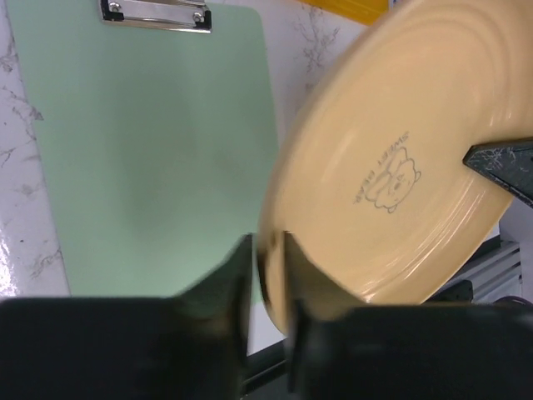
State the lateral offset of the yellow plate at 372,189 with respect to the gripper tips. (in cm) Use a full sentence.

Centering the tool tip on the yellow plate at 372,189 calls for a sideways translation of 5.5 cm to the right.

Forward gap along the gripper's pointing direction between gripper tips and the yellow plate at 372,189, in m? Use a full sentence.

The approach-axis offset between the TCP and the yellow plate at 372,189 is 0.032 m.

